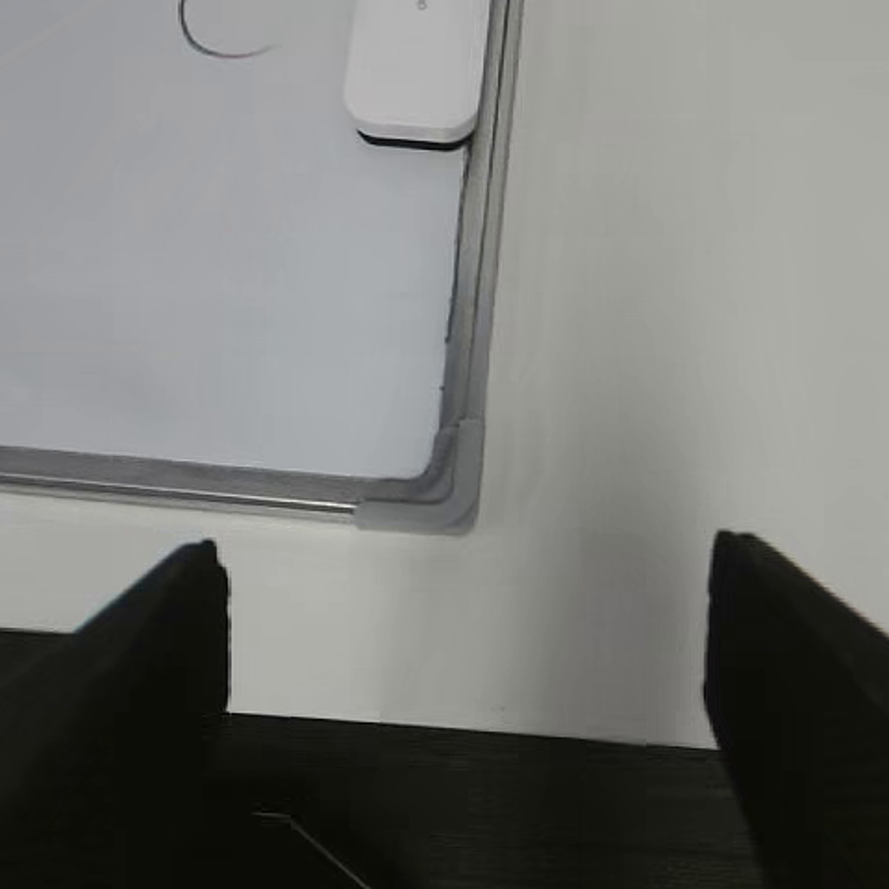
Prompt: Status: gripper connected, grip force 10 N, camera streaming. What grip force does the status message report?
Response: 10 N

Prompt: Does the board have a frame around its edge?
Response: Yes, a frame runs along the edges of the board that are in view.

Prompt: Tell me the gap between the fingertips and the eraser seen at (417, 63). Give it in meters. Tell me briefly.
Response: The straight-line distance between the gripper tips and the eraser seen at (417, 63) is 0.353 m.

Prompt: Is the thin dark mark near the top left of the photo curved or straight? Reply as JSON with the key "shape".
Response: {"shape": "curved"}

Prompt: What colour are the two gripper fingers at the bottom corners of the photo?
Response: The two gripper fingers are black.

